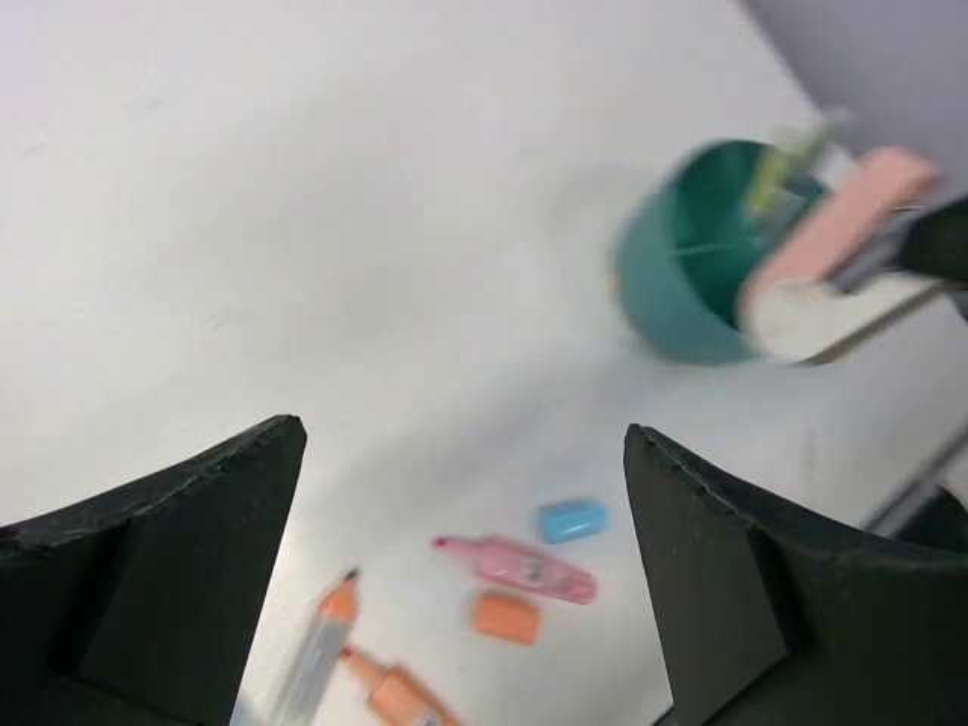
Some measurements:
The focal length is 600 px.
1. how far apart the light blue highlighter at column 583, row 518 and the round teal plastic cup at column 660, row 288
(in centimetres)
Close to 16.5 centimetres.
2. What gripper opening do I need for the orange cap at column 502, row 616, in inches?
I'd put it at 1.0 inches.
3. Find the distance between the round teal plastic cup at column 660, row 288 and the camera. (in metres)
0.402 metres from the camera.
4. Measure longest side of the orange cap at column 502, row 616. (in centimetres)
Around 4.2 centimetres long.
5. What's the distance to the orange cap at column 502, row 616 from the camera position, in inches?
Somewhere near 14.9 inches.
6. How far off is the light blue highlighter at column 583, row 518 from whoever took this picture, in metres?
Approximately 0.406 metres.
